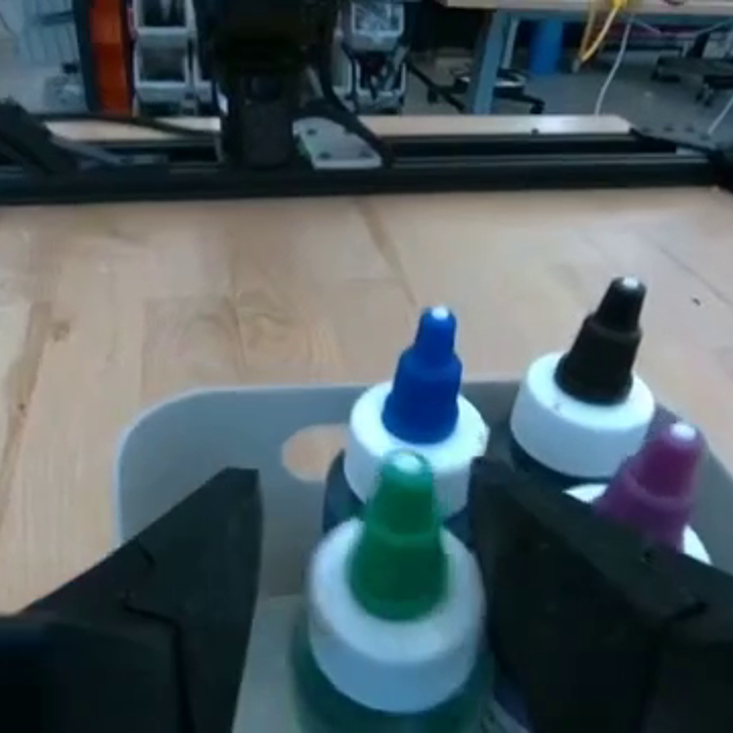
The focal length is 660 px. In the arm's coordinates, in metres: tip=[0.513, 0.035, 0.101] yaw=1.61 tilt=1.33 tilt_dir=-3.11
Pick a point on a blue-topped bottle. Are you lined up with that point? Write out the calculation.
Blue-topped bottle: at (412, 414)
Going straight down, the gripper lands: below the picture
Error right in the picture: about 0.009 m
Error up in the picture: about 0.016 m
Picture right, in the arm's axes = (cos(yaw), sin(yaw)) = (cos(1.61), sin(1.61)) = (-0.039, 0.999)
Picture up, in the arm's axes = (-sin(yaw), cos(yaw)) = (-0.999, -0.039)
Move = error right * picture right + error up * picture up = 0.009 * (-0.039, 0.999) + 0.016 * (-0.999, -0.039) = (-0.016, 0.008) m
New position = tip + move = (0.513, 0.035) + (-0.016, 0.008) = (0.497, 0.043) m
Length of the move = sqrt((-0.016)^2 + 0.008^2) = 0.018 m
Lined up (within 0.02 m)? 0.018 < 0.02, so yes
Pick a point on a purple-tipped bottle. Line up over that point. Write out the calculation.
Purple-tipped bottle: at (648, 499)
Going straight down, the gripper lands: below the picture
Error right in the picture: about 0.042 m
Error up in the picture: about -0.008 m (as if seen from straight overhead; perspective puts the point's pixel above the landing spot)
Picture right, in the arm's axes = (cos(yaw), sin(yaw)) = (cos(1.61), sin(1.61)) = (-0.039, 0.999)
Picture up, in the arm's axes = (-sin(yaw), cos(yaw)) = (-0.999, -0.039)
Move = error right * picture right + error up * picture up = 0.042 * (-0.039, 0.999) + (-0.008) * (-0.999, -0.039) = (0.006, 0.042) m
New position = tip + move = (0.513, 0.035) + (0.006, 0.042) = (0.519, 0.077) m
Length of the move = sqrt(0.006^2 + 0.042^2) = 0.042 m
Lined up before moving (within 0.02 m)? 0.042 >= 0.02, so no
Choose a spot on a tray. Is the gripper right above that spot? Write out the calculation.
Tray: at (216, 428)
Going straight down, the gripper lands: below the picture
Error right in the picture: about -0.032 m
Error up in the picture: about 0.045 m
Picture right, in the arm's axes = (cos(yaw), sin(yaw)) = (cos(1.61), sin(1.61)) = (-0.039, 0.999)
Picture up, in the arm's axes = (-sin(yaw), cos(yaw)) = (-0.999, -0.039)
Move = error right * picture right + error up * picture up = -0.032 * (-0.039, 0.999) + 0.045 * (-0.999, -0.039) = (-0.044, -0.034) m
New position = tip + move = (0.513, 0.035) + (-0.044, -0.034) = (0.469, 0.001) m
Length of the move = sqrt((-0.044)^2 + (-0.034)^2) = 0.056 m
Lined up (within 0.02 m)? 0.056 >= 0.02, so no
